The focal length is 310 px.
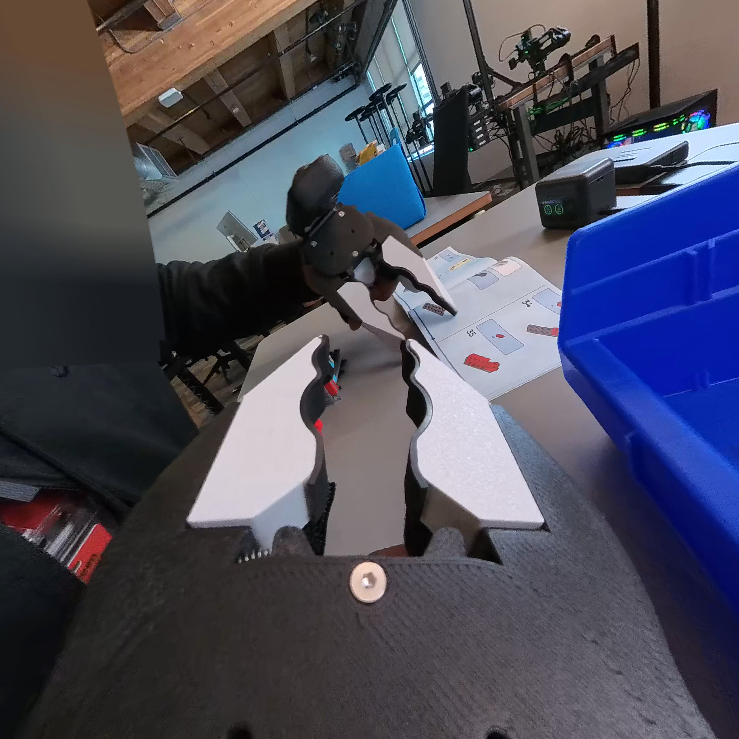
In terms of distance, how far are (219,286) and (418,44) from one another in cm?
352.9

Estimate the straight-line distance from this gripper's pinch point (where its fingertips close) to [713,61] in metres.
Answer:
3.34

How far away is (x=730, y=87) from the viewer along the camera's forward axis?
1.90 m

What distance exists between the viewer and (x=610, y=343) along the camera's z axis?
0.15 m

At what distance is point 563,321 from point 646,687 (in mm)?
144

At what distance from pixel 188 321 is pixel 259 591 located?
445mm

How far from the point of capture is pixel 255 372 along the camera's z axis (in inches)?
20.64

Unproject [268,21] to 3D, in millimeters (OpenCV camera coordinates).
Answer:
(-1127, -3868, 3445)

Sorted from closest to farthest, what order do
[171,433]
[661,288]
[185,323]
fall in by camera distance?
1. [661,288]
2. [171,433]
3. [185,323]

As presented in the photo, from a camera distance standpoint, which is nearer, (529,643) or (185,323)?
(529,643)

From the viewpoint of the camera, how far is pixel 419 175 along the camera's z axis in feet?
15.31

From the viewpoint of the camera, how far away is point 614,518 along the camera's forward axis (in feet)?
0.46

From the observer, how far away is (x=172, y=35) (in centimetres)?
333.2

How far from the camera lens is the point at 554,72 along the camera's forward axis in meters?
2.03

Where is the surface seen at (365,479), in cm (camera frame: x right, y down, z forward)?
(-0.3, 8.0, 22.6)

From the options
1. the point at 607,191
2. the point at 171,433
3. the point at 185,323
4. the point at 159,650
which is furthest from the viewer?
the point at 185,323

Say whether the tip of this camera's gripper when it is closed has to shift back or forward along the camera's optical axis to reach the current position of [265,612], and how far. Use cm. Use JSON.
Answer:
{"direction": "back", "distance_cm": 10.6}

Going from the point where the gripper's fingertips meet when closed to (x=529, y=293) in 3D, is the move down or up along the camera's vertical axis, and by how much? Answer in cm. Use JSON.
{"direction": "up", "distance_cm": 5.8}

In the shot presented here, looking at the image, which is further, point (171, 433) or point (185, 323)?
point (185, 323)

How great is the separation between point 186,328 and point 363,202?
952 mm

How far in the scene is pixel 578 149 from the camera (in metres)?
2.34

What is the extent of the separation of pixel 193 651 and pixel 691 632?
15.4cm

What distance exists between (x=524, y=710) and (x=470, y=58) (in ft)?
17.68

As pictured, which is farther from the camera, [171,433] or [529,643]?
[171,433]

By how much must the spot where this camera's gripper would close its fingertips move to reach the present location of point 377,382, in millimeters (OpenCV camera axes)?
(10, 28, 168)

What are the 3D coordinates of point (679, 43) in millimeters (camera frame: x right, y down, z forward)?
(2009, -2116, 2012)

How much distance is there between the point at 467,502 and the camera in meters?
0.07
